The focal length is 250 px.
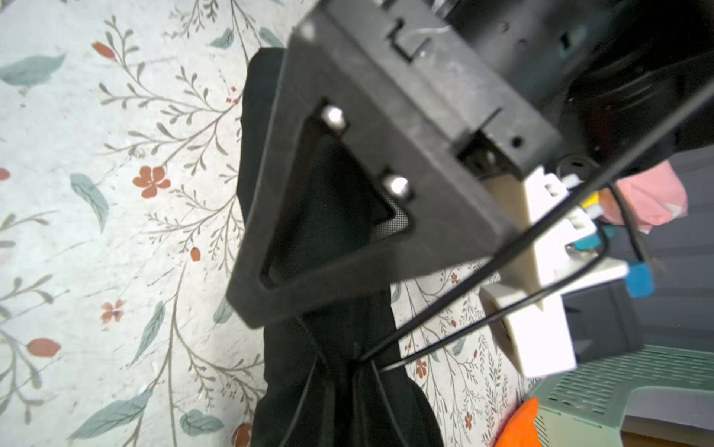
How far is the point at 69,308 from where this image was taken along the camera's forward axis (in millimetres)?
123

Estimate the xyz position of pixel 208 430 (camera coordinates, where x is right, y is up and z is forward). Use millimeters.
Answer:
(-81, -114, 146)

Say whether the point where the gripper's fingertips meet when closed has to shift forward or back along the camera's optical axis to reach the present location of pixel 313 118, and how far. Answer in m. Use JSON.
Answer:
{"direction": "back", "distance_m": 0.033}

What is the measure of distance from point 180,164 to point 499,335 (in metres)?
0.192

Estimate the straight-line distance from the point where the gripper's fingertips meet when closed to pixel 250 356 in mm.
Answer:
99

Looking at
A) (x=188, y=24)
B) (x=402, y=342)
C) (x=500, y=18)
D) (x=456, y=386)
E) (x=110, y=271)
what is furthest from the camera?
(x=456, y=386)

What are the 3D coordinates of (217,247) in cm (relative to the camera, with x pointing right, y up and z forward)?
(-8.4, -1.7, 16.2)

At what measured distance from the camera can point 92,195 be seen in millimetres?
133

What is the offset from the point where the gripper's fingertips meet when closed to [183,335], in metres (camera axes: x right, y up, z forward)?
(-0.096, -0.012, 0.050)

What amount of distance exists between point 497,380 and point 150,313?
36.8 centimetres

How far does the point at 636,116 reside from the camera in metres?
0.101

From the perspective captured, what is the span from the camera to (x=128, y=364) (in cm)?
13.1

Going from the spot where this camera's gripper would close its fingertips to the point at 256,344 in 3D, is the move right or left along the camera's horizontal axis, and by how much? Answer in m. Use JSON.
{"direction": "left", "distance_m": 0.061}

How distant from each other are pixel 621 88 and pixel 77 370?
0.877 ft

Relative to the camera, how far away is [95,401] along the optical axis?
0.402 feet

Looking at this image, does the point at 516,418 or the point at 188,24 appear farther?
the point at 516,418

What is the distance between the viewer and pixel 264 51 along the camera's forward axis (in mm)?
201

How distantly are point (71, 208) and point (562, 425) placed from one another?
49.1 cm

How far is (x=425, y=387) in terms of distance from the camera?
241mm

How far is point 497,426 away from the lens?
0.294 m

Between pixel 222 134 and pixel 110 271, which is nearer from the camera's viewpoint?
pixel 110 271

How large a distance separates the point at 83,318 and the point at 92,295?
0.41 inches

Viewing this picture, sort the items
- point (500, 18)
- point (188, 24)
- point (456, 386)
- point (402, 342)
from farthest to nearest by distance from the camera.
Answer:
point (456, 386) > point (402, 342) > point (188, 24) > point (500, 18)

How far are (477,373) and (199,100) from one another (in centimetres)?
37.1

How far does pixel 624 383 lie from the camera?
1.091ft

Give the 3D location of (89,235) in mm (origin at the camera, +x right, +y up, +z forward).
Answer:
(-134, -8, 130)

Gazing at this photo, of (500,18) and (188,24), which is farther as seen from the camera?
(188,24)
